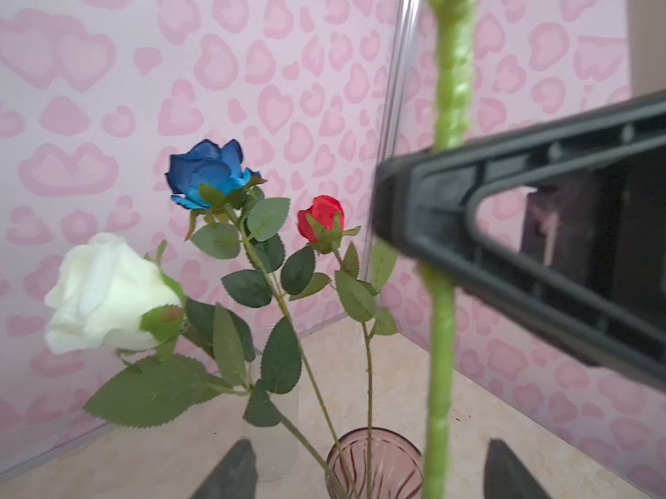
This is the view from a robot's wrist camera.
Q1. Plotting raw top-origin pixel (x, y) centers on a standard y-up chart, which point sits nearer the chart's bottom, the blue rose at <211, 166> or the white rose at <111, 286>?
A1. the blue rose

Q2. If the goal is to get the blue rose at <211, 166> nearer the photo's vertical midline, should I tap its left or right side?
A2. left

